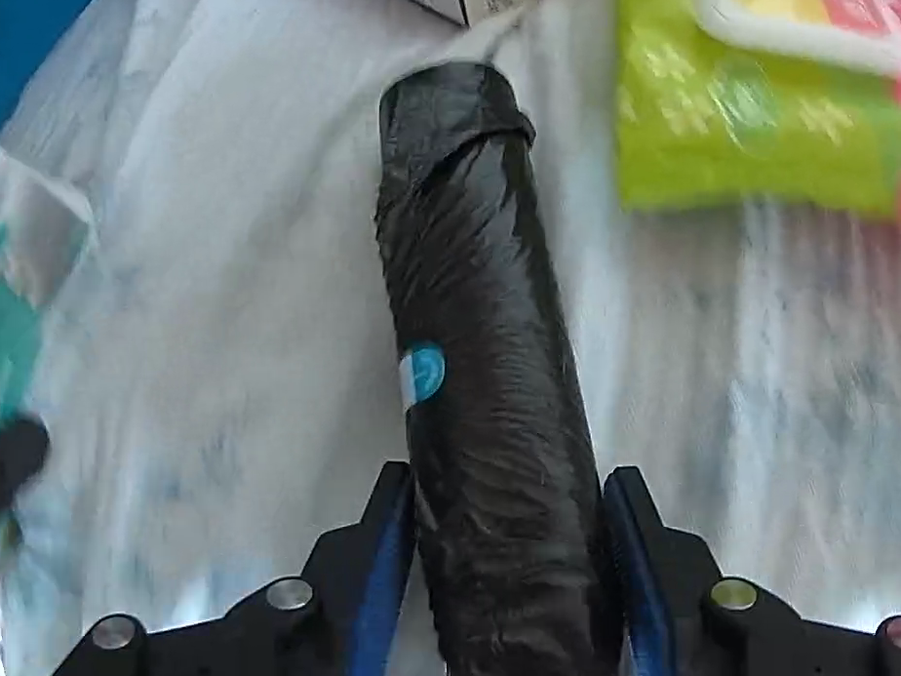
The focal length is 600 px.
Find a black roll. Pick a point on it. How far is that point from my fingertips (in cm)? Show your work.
Where the fingertips would meet: at (509, 494), depth ≈ 12.9 cm
Black roll: at (514, 551), depth ≈ 9.4 cm
Forward = object depth - fingertip depth = 9.4 - 12.9 = -3.5 cm
Right of the fingertips ≈ 0.0 cm
Down from the fingertips ≈ 0.0 cm
Straight-line distance = √(forward² + right² + down²) = √((-3.5)² + 0.0² + 0.0²) = 3.5 cm
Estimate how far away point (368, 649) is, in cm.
7.5
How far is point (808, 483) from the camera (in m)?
0.110
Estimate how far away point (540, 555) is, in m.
0.094
